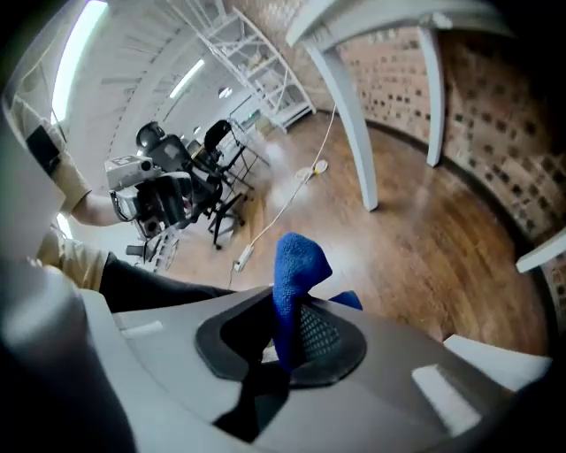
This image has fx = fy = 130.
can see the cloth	yes
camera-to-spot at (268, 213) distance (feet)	3.8
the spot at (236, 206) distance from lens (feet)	5.2
